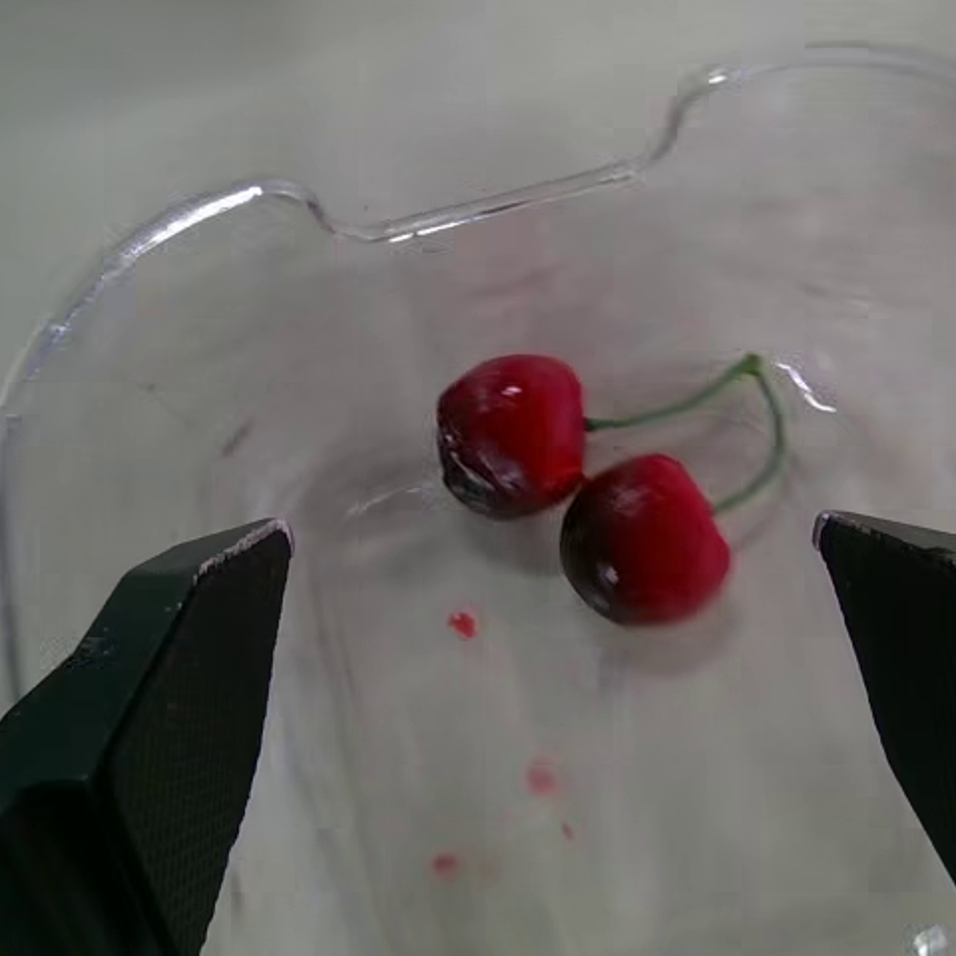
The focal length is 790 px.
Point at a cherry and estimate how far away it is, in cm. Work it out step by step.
Pixel: (510, 419)
Edges: (507, 357), (516, 516)
Apparent span = √((516 − 507)² + (516 − 357)²) = 159 px
True span ≈ 3.0 cm
Depth = focal length × true span ÷ apparent span = 790 × 3.0 ÷ 159 = 14.9 cm
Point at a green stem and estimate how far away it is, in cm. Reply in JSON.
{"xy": [749, 367], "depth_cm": 16.4}
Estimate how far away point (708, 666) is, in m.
0.151
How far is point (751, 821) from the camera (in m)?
0.144
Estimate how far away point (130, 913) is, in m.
0.061
